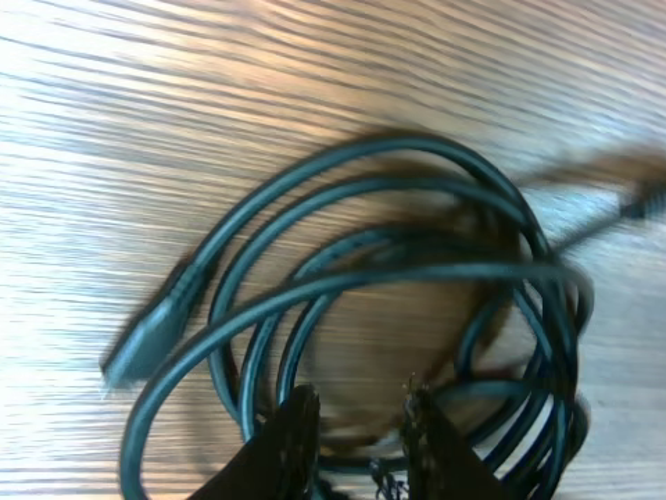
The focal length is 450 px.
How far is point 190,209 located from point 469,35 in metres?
0.090

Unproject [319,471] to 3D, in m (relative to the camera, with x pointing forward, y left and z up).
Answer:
(0.168, 0.005, -0.083)

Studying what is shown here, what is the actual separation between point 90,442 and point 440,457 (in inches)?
5.14

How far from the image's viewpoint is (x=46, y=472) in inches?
5.93

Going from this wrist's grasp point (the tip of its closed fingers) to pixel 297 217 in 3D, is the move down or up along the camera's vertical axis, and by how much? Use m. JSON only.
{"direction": "up", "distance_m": 0.043}

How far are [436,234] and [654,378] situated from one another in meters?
0.144

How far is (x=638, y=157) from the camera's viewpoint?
5.80 inches

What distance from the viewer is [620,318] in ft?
0.577

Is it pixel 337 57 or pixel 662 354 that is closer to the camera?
pixel 337 57

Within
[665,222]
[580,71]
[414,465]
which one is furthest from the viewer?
[665,222]

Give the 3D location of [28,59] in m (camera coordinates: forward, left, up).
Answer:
(0.106, 0.068, 0.043)

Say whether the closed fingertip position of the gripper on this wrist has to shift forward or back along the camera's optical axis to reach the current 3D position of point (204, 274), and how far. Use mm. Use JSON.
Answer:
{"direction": "forward", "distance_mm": 38}

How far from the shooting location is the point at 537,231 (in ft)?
0.473

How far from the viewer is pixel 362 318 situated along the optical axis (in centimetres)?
15.0

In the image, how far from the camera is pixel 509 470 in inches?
6.74

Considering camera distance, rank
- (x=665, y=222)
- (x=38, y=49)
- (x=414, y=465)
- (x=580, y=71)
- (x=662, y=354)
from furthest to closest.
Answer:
1. (x=662, y=354)
2. (x=665, y=222)
3. (x=580, y=71)
4. (x=38, y=49)
5. (x=414, y=465)

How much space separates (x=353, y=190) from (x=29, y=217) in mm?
84

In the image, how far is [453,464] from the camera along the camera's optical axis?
6.1 cm

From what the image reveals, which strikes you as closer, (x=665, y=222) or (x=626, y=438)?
(x=665, y=222)

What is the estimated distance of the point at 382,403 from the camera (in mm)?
166

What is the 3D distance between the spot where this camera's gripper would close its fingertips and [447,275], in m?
0.057

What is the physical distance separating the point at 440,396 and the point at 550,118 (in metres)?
0.104

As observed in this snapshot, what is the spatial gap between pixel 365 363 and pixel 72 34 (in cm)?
12.4

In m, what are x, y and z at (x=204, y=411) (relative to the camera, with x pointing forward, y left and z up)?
(0.153, 0.043, -0.054)

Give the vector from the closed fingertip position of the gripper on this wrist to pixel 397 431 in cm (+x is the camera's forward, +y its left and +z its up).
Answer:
(7.8, -1.9, -3.6)

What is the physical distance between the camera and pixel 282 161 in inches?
4.94

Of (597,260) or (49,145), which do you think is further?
(597,260)
